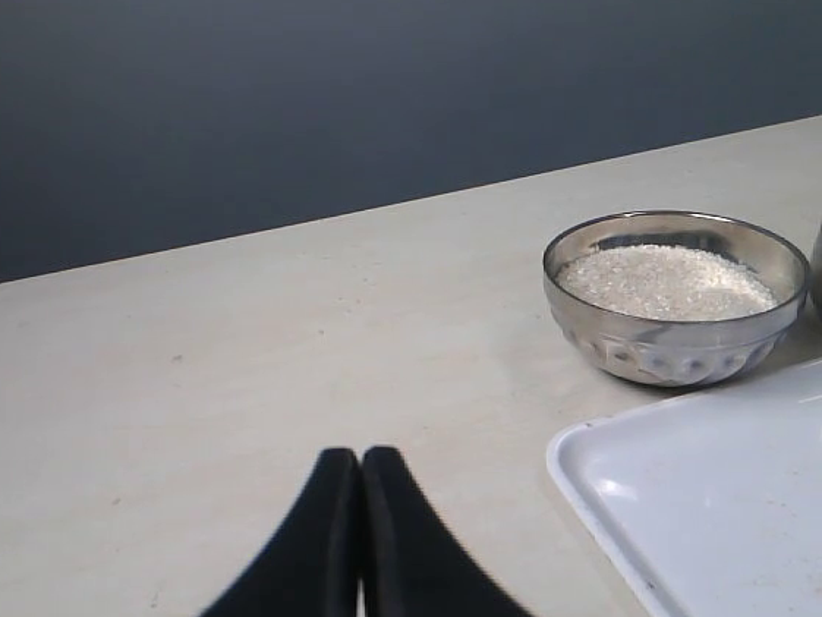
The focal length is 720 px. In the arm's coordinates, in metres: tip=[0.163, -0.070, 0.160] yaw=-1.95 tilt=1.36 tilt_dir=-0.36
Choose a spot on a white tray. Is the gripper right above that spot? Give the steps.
White tray: at (705, 535)
Where the gripper would land: below the picture
Gap right in the picture: about 0.146 m
Gap up in the picture: about 0.143 m
Picture right, in the arm's axes = (cos(yaw), sin(yaw)) = (cos(-1.95), sin(-1.95)) = (-0.370, -0.929)
Picture up, in the arm's axes = (-sin(yaw), cos(yaw)) = (0.929, -0.370)
Move = gap right * picture right + gap up * picture up = 0.146 * (-0.370, -0.929) + 0.143 * (0.929, -0.370) = (0.079, -0.189) m
New position = tip + move = (0.163, -0.070) + (0.079, -0.189) = (0.242, -0.259) m
Length of the move = sqrt(0.079^2 + (-0.189)^2) = 0.205 m
Lined up (within 0.02 m)? 0.205 >= 0.02, so no
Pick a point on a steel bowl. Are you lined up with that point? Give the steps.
Steel bowl: at (674, 295)
Where the gripper would land: below the picture
Gap right in the picture: about 0.191 m
Gap up in the picture: about 0.310 m
Picture right, in the arm's axes = (cos(yaw), sin(yaw)) = (cos(-1.95), sin(-1.95)) = (-0.370, -0.929)
Picture up, in the arm's axes = (-sin(yaw), cos(yaw)) = (0.929, -0.370)
Move = gap right * picture right + gap up * picture up = 0.191 * (-0.370, -0.929) + 0.310 * (0.929, -0.370) = (0.217, -0.292) m
New position = tip + move = (0.163, -0.070) + (0.217, -0.292) = (0.380, -0.362) m
Length of the move = sqrt(0.217^2 + (-0.292)^2) = 0.364 m
Lined up (within 0.02 m)? 0.364 >= 0.02, so no
